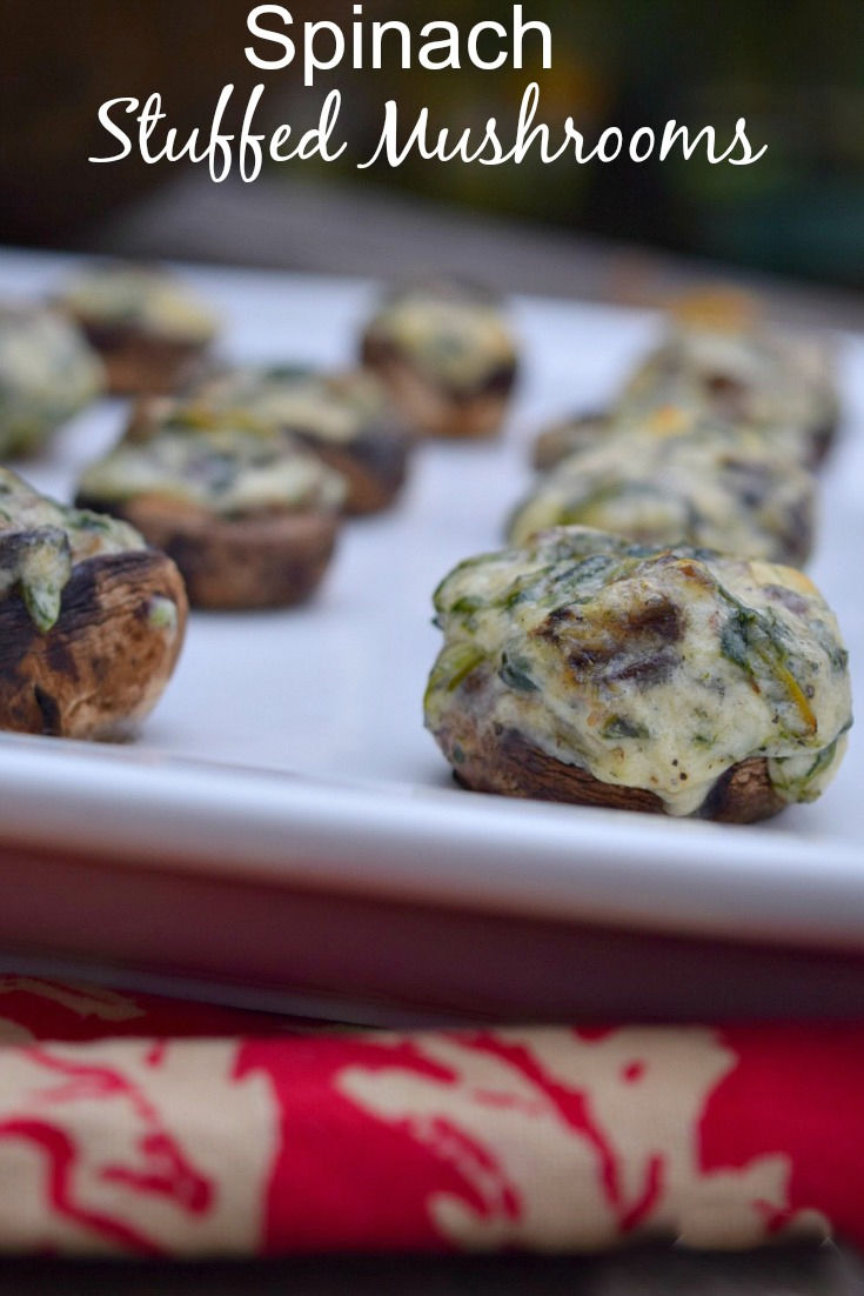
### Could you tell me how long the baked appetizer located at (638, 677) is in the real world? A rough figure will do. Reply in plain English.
It measures roughly 5 cm.

